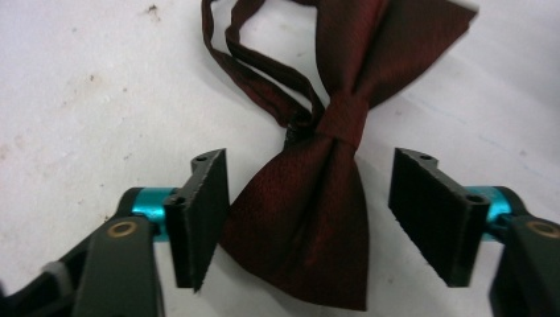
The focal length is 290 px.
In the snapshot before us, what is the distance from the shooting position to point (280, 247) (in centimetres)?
8.5

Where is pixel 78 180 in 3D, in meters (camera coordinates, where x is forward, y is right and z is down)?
(0.124, -0.088, 0.010)

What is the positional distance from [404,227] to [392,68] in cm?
5.0

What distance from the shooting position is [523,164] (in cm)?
11.2

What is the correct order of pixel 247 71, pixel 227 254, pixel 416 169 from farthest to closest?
pixel 247 71
pixel 227 254
pixel 416 169

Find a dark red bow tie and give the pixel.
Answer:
(330, 198)

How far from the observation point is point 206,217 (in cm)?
7.2

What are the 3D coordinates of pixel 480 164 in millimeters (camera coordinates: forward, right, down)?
(113, 79, 3)

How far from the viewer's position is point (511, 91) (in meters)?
0.123

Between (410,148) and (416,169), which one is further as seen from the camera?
(410,148)

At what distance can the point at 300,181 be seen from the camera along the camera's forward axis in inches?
3.22

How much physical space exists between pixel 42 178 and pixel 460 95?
0.187 meters

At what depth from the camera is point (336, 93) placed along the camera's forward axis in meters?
0.093

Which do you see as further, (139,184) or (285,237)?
(139,184)

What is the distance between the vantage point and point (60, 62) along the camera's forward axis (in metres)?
0.149

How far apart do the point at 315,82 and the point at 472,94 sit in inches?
2.69

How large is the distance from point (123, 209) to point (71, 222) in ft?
0.229

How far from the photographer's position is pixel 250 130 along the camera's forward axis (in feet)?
0.415
